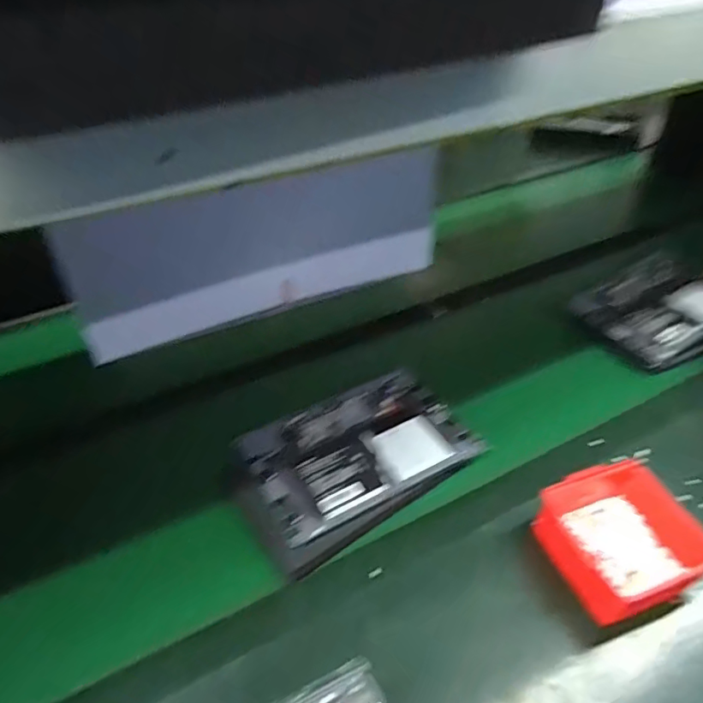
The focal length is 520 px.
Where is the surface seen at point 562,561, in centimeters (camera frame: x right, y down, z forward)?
(20.1, 20.0, 50.2)

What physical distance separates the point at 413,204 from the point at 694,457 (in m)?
0.474

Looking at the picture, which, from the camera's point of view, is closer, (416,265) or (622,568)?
(622,568)

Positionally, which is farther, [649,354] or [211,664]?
[649,354]

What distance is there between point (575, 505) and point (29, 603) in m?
0.586

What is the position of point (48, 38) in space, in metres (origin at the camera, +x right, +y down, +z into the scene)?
(-0.118, -0.122, 0.202)

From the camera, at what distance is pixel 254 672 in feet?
1.535

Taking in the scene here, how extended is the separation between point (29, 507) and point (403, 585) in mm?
604

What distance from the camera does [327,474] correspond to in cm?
59.8

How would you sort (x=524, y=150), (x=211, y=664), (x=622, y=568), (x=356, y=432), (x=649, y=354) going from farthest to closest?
(x=524, y=150) → (x=649, y=354) → (x=356, y=432) → (x=622, y=568) → (x=211, y=664)

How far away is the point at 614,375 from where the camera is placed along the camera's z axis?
28.95 inches

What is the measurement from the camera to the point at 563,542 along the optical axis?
50.5 centimetres

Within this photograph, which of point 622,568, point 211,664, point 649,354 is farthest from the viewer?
point 649,354

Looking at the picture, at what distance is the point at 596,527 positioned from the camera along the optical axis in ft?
1.820

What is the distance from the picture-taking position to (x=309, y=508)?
569 millimetres

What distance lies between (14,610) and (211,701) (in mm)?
250

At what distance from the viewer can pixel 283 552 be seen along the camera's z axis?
1.756 ft

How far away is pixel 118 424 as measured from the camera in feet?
2.711

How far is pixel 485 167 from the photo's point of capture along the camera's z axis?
1.537 metres

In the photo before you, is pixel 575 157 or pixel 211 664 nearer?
pixel 211 664

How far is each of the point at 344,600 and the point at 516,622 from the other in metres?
0.164

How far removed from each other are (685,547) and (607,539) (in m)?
0.073

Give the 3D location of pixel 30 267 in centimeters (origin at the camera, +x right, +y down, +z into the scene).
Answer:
(-65.0, -17.0, 105.0)
